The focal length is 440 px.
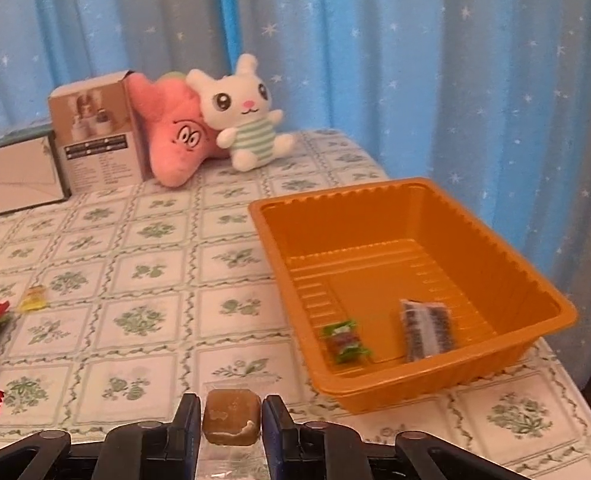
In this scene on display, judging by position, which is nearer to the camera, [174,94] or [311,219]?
[311,219]

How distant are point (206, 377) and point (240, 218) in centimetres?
26.7

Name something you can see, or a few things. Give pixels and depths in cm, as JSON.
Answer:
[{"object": "dark wrapped snack", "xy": [427, 328], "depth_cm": 34.7}, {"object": "tray", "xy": [351, 203], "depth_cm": 49.0}, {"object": "green-red candy", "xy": [343, 340], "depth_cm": 35.3}]

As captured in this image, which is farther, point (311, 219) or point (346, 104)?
point (346, 104)

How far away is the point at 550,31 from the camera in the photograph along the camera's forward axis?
78.6cm

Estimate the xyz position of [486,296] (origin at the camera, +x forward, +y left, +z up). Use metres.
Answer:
(0.388, -0.180, -0.047)

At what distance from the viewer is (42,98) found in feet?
3.01

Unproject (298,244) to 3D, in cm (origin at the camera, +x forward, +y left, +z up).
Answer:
(48.5, -0.4, -0.5)

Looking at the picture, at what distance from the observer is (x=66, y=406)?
313mm

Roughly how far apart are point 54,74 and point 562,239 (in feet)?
4.47

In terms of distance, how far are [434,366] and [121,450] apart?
22.4cm

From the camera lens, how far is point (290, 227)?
0.48 m

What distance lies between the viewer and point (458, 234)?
1.426 ft

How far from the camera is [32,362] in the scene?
0.36 m

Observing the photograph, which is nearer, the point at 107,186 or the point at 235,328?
the point at 235,328

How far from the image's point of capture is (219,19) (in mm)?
797

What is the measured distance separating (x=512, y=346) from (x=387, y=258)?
0.22 m

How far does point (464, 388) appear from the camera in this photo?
0.32 m
